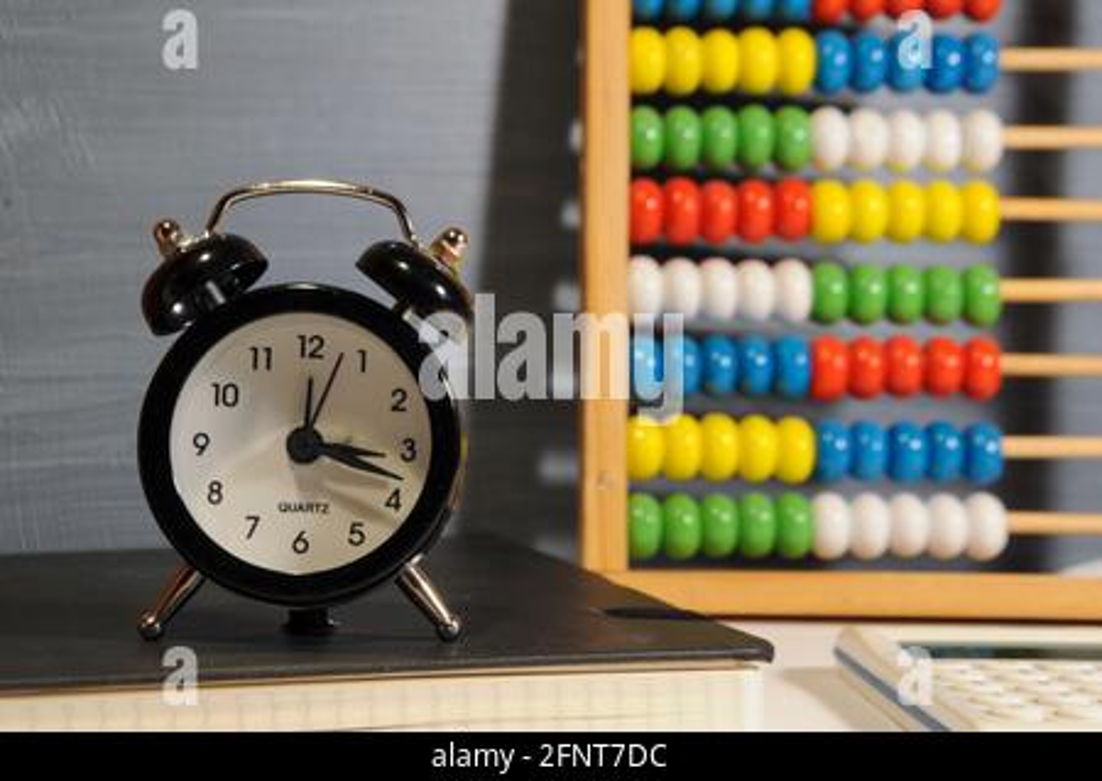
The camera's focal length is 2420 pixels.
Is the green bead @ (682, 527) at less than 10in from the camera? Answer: no
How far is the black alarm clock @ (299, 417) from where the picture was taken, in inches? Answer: 18.4in
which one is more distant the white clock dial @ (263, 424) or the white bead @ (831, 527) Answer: the white bead
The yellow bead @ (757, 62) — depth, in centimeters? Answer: 60.2cm
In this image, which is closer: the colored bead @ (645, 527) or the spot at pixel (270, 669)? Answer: the spot at pixel (270, 669)
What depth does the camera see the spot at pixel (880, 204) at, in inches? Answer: 24.0in
